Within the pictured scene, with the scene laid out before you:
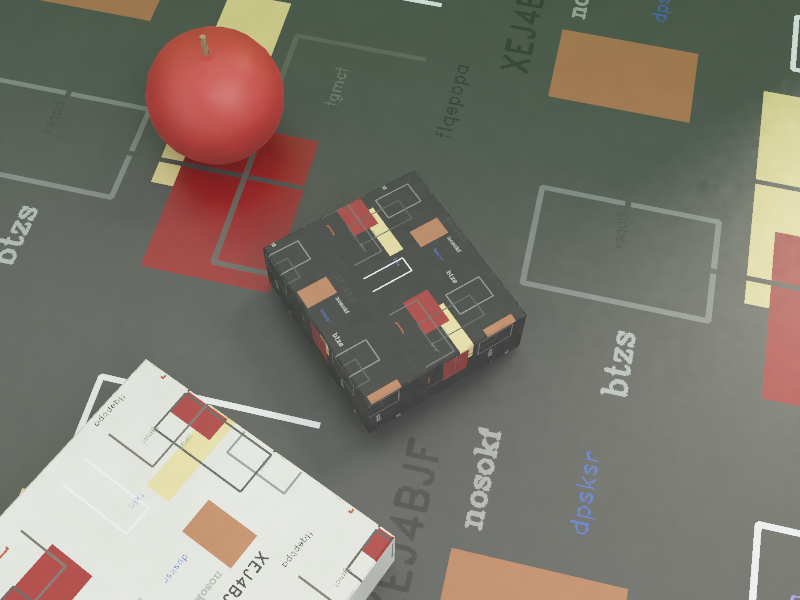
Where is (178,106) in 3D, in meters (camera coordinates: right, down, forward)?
(-0.093, -0.081, 0.450)

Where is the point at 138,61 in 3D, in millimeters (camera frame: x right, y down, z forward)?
(-127, -116, 522)

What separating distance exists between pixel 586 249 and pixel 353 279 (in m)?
0.110

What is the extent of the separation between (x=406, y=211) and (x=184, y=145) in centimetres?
10.1

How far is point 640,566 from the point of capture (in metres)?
0.406

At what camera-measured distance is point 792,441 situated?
0.431 m

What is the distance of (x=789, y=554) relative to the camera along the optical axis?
16.11 inches

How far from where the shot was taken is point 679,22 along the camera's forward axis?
53.7 centimetres

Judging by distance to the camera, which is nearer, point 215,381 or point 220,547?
point 220,547

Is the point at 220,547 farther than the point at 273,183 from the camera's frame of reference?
No

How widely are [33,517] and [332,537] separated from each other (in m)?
0.106

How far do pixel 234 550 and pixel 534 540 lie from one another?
0.378ft

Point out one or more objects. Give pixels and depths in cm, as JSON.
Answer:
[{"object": "box", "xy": [393, 299], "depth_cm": 42.7}]

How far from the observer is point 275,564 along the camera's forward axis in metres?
0.372

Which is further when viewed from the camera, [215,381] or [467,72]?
[467,72]

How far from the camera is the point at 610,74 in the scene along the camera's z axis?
521 mm

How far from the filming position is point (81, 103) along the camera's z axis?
0.509 m

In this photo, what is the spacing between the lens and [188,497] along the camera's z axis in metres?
0.383
